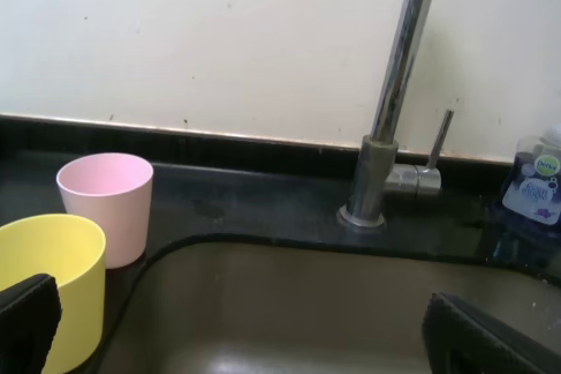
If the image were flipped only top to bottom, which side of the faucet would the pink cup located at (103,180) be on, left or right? Left.
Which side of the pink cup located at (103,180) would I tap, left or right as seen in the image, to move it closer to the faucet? Left.
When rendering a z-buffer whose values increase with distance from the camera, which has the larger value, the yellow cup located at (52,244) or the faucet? The faucet.
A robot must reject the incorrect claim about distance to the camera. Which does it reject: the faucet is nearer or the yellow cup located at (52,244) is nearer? The faucet is nearer.
